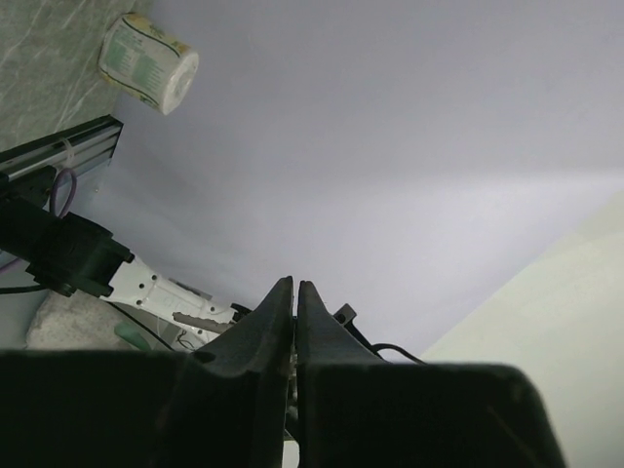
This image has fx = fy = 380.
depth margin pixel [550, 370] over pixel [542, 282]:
5 inches
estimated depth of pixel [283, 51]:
24 inches
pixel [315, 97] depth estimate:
25 inches
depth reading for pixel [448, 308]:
34 inches
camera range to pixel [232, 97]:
25 inches
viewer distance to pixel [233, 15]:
23 inches
